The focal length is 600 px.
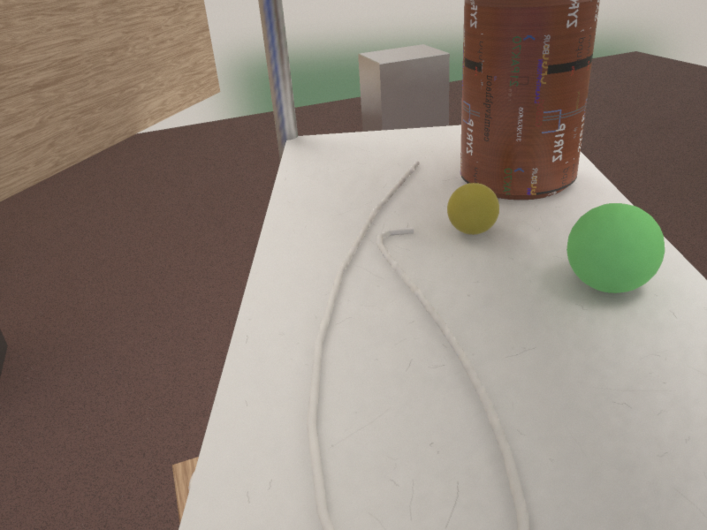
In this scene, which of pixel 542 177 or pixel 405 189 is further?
pixel 405 189

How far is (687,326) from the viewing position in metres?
0.264

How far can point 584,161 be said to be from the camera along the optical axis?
1.436ft

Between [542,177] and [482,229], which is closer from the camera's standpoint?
[482,229]

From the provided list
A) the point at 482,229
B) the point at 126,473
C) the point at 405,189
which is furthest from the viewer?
the point at 126,473

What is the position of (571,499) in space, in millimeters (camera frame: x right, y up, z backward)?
(70, -75, -192)

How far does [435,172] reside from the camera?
43.8cm

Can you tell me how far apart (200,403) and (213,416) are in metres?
1.789

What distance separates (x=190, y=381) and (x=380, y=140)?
1.697 metres

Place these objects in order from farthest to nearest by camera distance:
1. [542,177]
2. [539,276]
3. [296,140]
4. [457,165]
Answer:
[296,140]
[457,165]
[542,177]
[539,276]

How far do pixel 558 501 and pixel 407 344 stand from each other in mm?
94

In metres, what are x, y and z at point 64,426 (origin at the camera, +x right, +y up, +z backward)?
(-0.910, -0.507, -1.878)

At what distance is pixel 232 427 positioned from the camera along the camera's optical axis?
23.0 centimetres

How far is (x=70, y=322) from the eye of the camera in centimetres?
237.9

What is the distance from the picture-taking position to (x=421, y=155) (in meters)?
0.470

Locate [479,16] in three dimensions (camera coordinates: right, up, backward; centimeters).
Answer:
(7.2, 14.3, -34.4)

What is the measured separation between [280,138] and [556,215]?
0.856ft

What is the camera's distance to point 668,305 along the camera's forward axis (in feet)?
0.915

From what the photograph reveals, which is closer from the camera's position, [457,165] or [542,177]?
[542,177]

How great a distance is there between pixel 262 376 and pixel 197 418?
173.1 centimetres

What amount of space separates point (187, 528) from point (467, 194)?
0.730 ft

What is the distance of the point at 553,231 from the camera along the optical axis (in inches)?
13.69

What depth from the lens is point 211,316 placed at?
2.350 metres
